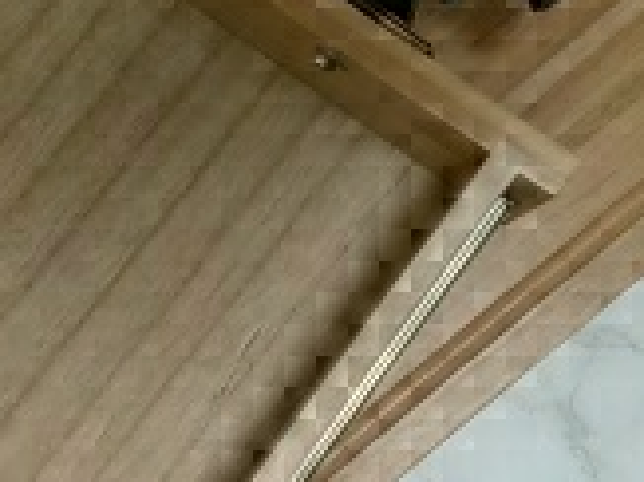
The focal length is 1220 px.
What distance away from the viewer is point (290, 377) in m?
0.41

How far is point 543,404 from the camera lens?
0.44 meters

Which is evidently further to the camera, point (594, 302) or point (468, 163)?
point (594, 302)

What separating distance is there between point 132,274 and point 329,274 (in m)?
0.07

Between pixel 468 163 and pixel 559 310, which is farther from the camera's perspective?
pixel 559 310

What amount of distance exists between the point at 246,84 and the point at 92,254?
7.9 centimetres

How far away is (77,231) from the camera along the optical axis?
1.365 feet

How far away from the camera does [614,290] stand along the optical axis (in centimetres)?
43.2

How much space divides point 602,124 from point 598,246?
1.68 inches

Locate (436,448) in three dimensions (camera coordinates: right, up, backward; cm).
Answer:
(3.9, -7.1, -42.7)

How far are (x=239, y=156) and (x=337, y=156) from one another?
0.111 ft

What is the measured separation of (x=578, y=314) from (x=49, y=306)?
0.18m

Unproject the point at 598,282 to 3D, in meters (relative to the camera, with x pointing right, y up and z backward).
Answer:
(0.094, -0.014, -0.432)

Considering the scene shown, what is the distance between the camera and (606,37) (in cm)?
43.7

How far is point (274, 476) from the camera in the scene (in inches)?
13.44

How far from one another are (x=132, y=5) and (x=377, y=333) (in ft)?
0.52

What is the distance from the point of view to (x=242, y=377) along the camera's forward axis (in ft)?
1.35

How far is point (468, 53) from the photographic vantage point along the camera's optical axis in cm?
43.6

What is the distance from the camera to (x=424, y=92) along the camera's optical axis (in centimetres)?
33.5

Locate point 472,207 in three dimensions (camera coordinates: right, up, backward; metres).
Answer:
(0.040, 0.009, -0.335)
